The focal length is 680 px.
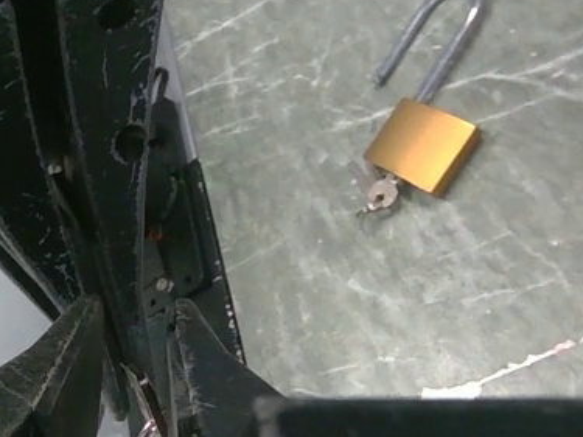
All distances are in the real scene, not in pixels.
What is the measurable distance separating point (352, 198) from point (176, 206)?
160 mm

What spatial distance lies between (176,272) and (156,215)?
0.055 meters

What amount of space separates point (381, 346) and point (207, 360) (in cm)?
31.8

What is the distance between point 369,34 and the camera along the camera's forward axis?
1.620 ft

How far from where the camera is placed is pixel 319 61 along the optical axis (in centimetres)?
51.6

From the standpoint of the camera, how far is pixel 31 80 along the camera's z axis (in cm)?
13.0

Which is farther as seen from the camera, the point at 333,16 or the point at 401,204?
the point at 333,16

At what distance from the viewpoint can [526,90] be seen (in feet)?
1.345

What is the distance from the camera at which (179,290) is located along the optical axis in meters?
0.518

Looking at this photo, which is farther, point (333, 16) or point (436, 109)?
point (333, 16)

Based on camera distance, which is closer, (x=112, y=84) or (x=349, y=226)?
(x=112, y=84)

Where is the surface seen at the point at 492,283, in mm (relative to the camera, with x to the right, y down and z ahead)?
(104, 35, 384)

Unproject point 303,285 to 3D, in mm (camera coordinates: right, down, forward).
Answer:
(6, 45, 459)

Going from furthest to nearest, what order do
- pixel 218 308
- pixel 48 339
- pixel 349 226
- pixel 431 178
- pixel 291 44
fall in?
pixel 291 44, pixel 218 308, pixel 349 226, pixel 431 178, pixel 48 339

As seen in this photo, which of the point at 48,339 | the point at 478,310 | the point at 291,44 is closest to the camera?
the point at 48,339

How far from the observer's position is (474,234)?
1.310ft

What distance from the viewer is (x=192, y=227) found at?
1.744 ft

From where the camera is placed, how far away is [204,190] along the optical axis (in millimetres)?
550

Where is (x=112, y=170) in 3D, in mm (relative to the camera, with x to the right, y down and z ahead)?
(-39, -11, 144)

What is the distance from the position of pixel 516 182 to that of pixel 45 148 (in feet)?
1.007

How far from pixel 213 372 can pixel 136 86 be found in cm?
6.5

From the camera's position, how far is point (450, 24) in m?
0.456

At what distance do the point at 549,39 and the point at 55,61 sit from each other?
1.149ft
